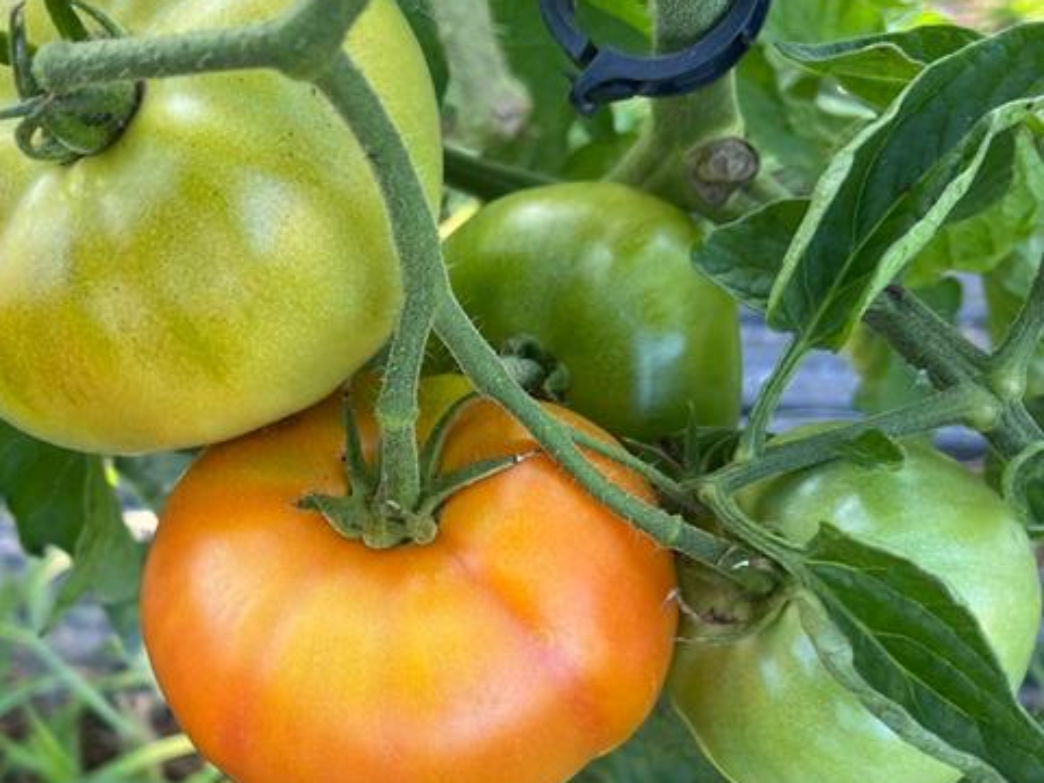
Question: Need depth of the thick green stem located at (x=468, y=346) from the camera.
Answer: 31.2 cm.

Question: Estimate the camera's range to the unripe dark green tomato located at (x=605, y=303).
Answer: 37.6 cm.

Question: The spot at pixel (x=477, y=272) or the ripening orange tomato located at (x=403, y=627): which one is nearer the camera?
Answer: The ripening orange tomato located at (x=403, y=627).

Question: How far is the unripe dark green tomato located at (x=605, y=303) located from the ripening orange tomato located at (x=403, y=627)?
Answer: 7.6 cm.

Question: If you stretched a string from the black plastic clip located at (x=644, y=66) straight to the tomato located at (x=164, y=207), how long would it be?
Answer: 8.7 cm.

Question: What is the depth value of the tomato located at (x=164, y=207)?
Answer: 30.9 cm.

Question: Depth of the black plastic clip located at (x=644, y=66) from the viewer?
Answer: 34.9 cm.

